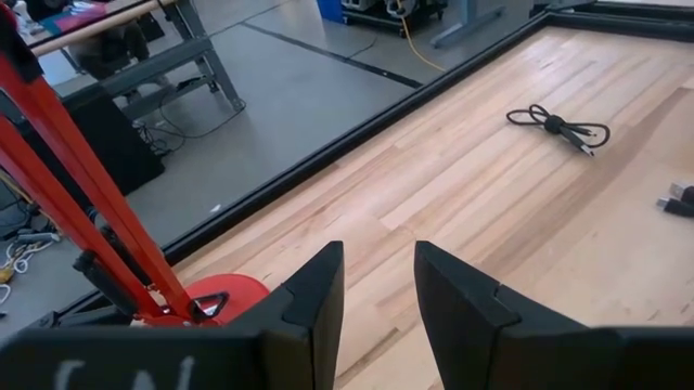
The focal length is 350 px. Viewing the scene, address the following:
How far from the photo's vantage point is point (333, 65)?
297.4cm

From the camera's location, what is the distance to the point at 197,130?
8.734 feet

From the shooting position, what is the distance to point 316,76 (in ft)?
9.51

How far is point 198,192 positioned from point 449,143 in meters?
1.91

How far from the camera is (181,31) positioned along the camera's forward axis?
2.43m

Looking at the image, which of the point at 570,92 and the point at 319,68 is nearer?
the point at 570,92

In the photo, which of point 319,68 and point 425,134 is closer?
point 425,134

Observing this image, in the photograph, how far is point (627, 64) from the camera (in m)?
0.50

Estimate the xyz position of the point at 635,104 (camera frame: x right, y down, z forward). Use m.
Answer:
(0.360, -0.119, 0.438)

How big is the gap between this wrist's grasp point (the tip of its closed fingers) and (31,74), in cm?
14.3

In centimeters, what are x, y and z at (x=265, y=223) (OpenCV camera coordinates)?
(-10.7, 3.2, 44.3)

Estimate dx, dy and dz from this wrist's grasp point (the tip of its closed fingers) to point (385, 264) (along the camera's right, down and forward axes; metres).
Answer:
(0.026, 0.048, 0.246)

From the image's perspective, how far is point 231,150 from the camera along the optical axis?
233.9 centimetres

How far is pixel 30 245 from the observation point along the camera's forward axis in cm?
207.6

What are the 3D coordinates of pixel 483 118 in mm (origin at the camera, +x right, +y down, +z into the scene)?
(187, -112, 492)

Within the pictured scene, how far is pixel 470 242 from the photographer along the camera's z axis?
1.150ft

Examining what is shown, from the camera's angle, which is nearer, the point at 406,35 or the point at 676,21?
the point at 676,21

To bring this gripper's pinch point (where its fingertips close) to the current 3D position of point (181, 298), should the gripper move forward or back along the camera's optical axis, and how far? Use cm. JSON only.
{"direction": "forward", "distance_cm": 14.5}

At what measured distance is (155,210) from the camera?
2.04 m

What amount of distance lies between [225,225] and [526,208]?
0.35m

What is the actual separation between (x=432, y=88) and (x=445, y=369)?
20.76 inches

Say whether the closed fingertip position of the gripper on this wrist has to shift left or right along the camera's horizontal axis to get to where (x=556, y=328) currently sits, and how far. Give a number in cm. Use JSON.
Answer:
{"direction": "right", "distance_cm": 2.4}

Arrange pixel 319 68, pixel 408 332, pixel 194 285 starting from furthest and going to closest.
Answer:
1. pixel 319 68
2. pixel 194 285
3. pixel 408 332

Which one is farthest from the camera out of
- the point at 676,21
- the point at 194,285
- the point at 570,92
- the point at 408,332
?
the point at 676,21

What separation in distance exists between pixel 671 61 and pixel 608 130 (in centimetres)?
19.6

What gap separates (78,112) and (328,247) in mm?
2368

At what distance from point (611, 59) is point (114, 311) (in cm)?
72.6
